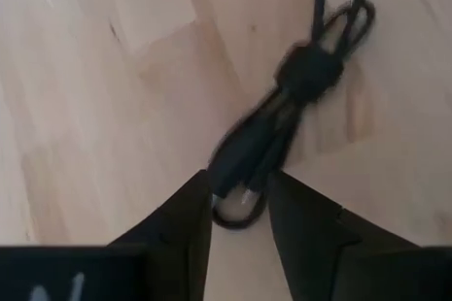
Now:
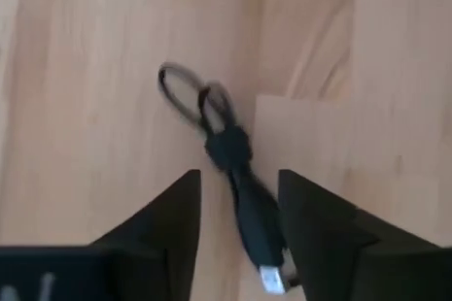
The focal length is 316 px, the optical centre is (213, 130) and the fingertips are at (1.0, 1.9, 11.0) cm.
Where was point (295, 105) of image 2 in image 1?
[323, 162]
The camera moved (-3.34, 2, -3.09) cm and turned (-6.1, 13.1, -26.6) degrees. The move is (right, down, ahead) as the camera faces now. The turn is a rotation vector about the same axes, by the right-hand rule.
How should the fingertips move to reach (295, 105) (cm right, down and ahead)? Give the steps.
Same point in image 1: (323, 162)
Lens distortion: small
Corrected for the turn = (323, 162) rotated by (6.1, -13.1, 26.6) degrees = (232, 156)
Disparity in x = 232 - 295 = -63 px
Pixels from centre = 232 - 213 = 19 px
Depth = (focal length · move right - pixels from centre · move ahead) / disparity = (316 · (-3.34) - 19 · (-3.09)) / (-63) = (-1055.44 - (-58.71)) / (-63) = -996.73 / (-63) = 15.8 cm
Right of the camera = (x - centre x) · depth / focal length = (295 - 213) · 15.8 / 316 = 4.1 cm
Down from the camera = (y - centre y) · depth / focal length = (105 - 130) · 15.8 / 316 = -1.2 cm
Offset = (right, down, depth) - fingertips = (4.1, -1.2, 15.8) - (1.0, 1.9, 11.0) = (3.1, -3.1, 4.8) cm
Between the fingers? no
